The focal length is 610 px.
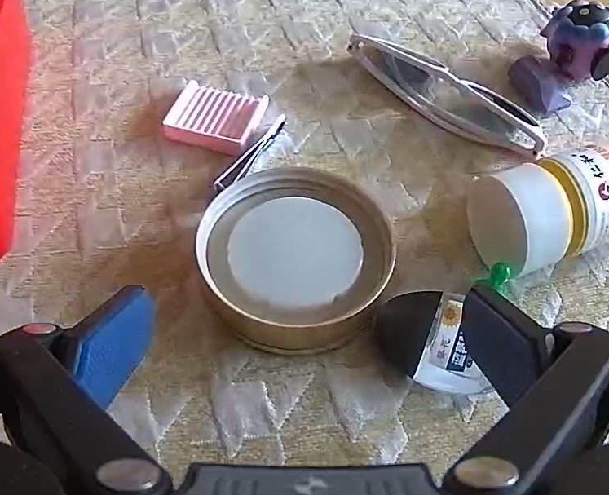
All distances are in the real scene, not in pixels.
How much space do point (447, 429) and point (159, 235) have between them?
142 mm

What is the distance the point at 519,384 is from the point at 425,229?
16.5cm

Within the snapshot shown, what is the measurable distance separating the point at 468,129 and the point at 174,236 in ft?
0.507

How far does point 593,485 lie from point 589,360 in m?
0.031

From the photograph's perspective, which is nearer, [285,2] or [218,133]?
[218,133]

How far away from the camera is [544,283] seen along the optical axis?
251mm

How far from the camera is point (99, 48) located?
33.3 centimetres

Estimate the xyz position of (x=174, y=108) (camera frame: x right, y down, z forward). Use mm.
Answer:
(-64, -67, 289)

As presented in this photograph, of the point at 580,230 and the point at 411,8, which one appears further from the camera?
the point at 411,8

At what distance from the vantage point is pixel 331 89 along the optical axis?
1.044 ft

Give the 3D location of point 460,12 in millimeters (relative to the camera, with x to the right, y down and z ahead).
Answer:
(104, -152, 372)

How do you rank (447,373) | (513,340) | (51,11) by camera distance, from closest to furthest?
(513,340), (447,373), (51,11)

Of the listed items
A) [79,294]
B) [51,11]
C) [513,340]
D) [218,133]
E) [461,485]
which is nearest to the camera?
[461,485]

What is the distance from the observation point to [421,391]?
221mm

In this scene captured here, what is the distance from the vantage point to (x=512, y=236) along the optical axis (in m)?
0.227

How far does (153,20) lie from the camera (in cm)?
35.0

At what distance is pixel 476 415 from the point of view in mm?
216

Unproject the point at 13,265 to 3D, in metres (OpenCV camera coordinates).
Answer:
(-0.125, 0.011, 0.244)

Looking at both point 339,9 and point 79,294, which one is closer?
point 79,294

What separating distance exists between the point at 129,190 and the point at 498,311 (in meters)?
0.197

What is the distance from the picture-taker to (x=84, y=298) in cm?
23.7

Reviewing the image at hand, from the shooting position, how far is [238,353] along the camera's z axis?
22.8cm

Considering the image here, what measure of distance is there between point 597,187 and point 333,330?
0.120 metres
